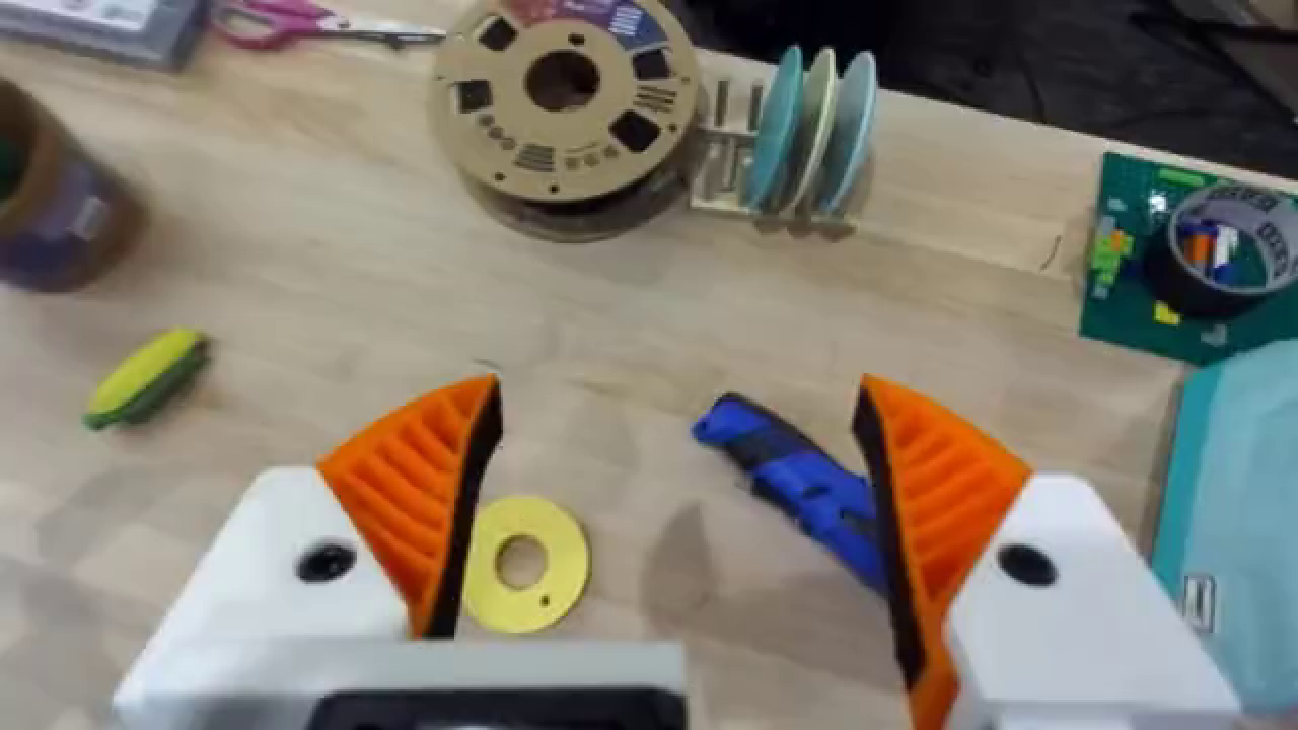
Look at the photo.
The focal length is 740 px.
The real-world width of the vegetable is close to 0.040 m.
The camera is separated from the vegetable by 0.524 m.
